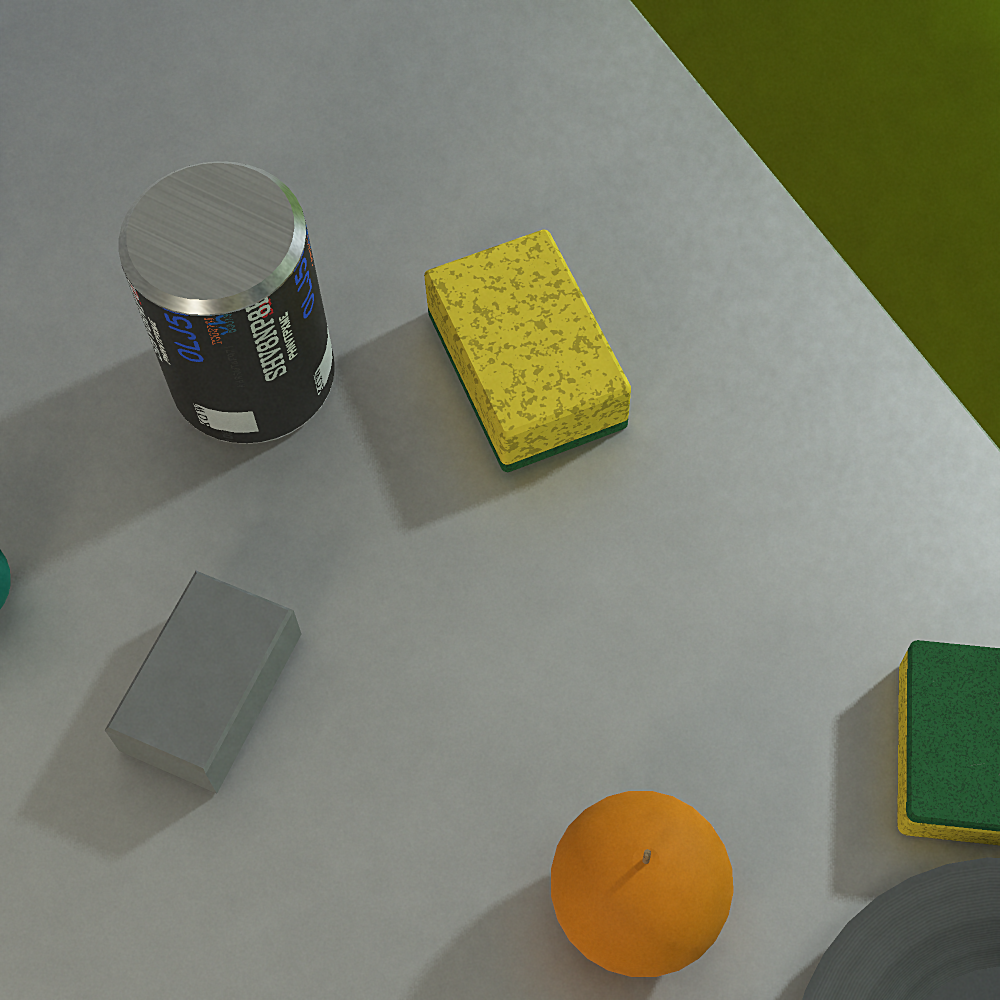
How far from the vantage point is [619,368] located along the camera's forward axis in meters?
0.708

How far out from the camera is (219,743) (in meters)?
0.641

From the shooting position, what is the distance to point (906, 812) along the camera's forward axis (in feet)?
2.067

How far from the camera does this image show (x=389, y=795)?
658 mm

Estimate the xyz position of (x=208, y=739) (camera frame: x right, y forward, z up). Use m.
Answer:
(-0.113, 0.642, -0.092)

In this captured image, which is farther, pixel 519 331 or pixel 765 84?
pixel 765 84

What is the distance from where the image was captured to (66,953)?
63.3 centimetres

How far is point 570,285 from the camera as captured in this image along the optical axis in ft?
2.386

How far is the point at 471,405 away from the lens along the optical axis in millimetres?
738

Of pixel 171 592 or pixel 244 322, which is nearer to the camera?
pixel 244 322

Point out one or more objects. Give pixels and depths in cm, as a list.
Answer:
- sponge (527, 350): 71.2 cm
- can (230, 299): 63.7 cm

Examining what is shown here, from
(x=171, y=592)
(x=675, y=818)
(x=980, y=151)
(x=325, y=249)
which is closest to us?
(x=675, y=818)

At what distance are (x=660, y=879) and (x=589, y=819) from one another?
0.117ft

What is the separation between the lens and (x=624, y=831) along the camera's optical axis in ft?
1.931

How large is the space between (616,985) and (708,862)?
2.78 inches

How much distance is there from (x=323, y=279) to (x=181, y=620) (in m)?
0.191

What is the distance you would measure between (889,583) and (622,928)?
7.98 inches

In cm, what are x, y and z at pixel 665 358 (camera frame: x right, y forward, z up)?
(7.5, 74.8, 6.4)
